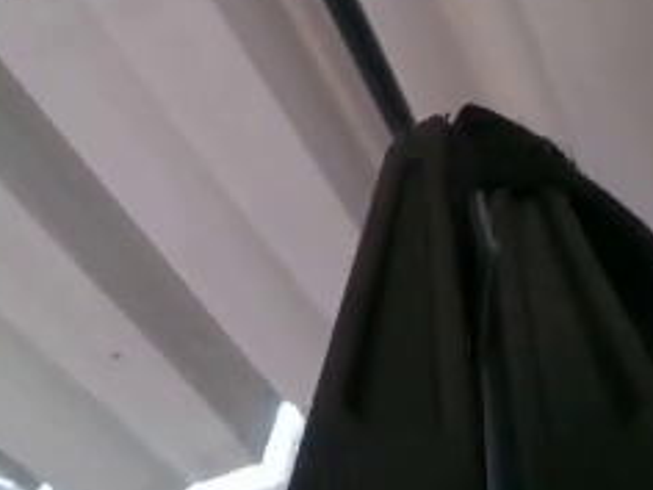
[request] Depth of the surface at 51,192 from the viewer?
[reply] 1303 millimetres
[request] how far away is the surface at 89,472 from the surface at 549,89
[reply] 1048 millimetres
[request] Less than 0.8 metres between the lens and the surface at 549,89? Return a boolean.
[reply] False
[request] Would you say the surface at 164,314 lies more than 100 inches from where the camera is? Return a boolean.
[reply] False
